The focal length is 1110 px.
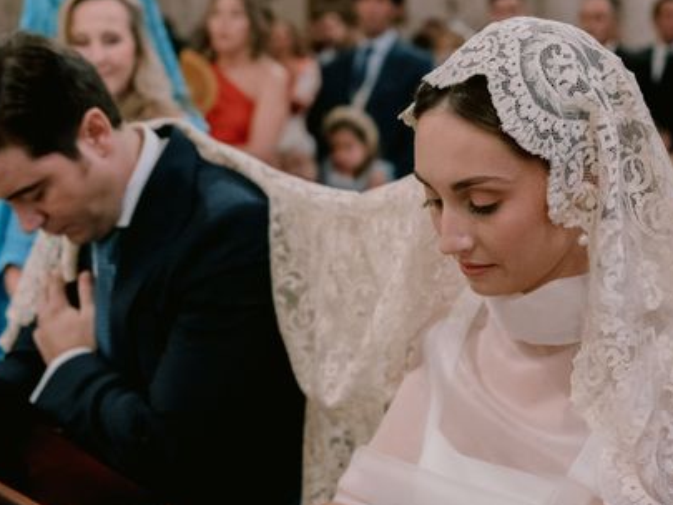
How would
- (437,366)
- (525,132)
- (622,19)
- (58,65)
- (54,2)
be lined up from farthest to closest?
(622,19), (54,2), (58,65), (437,366), (525,132)

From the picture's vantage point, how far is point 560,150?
4.58ft

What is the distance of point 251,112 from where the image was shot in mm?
5103

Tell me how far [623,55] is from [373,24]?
1.46m

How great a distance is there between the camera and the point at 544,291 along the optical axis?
1.49 m

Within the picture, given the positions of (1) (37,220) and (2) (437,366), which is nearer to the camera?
(2) (437,366)

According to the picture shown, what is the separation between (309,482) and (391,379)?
15.6 inches

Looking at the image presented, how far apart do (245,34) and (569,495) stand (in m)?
4.02

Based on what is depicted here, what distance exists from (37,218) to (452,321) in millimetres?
819

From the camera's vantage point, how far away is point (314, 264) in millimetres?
2185

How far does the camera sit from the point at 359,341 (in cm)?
215

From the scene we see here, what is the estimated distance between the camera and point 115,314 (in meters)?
2.15

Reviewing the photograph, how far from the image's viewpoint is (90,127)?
2.06 meters

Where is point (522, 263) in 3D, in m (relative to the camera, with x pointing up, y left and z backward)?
(-0.01, -0.24, -1.45)

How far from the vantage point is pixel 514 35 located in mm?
1455

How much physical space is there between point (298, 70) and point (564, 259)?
22.5ft

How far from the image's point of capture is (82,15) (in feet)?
9.96

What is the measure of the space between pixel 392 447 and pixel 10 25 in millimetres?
11161

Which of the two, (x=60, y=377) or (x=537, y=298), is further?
(x=60, y=377)

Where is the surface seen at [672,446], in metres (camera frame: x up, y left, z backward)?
(-0.24, -0.42, -1.38)

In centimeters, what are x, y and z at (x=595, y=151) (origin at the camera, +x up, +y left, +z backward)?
(13, -33, -142)

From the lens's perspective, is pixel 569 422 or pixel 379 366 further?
pixel 379 366

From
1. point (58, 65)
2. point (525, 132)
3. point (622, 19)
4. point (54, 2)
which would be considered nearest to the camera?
point (525, 132)
